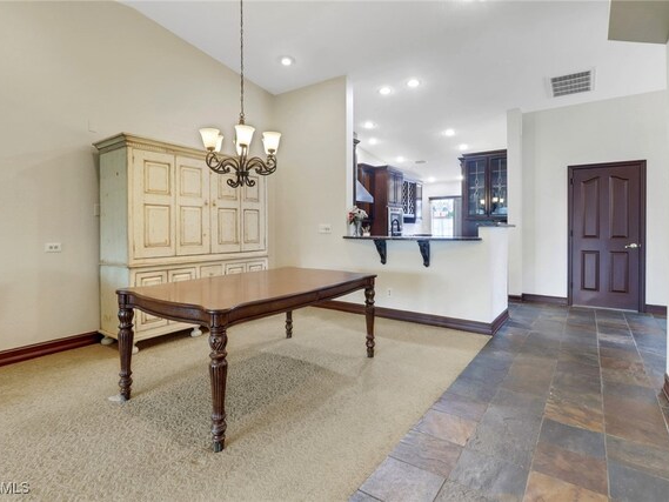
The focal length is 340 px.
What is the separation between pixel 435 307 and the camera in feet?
13.6

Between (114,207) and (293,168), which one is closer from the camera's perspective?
(114,207)

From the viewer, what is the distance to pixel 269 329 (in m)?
3.92

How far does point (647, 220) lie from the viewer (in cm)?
480

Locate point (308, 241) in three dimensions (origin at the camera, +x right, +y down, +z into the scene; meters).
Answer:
(-0.40, -0.14, 5.14)

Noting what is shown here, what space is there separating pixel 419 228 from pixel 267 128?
21.0 feet

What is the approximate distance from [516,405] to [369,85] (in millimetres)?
4398

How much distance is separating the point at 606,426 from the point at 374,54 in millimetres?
4198

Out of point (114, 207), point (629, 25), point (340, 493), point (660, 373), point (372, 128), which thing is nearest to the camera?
point (340, 493)

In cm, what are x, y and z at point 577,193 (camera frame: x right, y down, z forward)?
(368, -87, 523)

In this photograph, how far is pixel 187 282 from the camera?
255 centimetres

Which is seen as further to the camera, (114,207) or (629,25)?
(114,207)

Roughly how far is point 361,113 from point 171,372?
5092 millimetres

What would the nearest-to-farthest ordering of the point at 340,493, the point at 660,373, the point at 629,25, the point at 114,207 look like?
1. the point at 340,493
2. the point at 629,25
3. the point at 660,373
4. the point at 114,207

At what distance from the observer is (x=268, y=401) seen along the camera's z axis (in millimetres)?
2290

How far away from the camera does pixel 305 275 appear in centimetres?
298

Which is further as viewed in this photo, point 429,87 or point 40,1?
point 429,87

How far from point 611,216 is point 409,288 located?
3.28 m

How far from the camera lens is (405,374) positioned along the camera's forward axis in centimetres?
273

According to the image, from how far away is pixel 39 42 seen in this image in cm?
304

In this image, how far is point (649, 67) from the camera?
4.21 m

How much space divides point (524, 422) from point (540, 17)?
3745mm

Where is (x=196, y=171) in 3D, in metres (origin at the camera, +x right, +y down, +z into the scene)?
(-1.56, -0.90, 3.76)
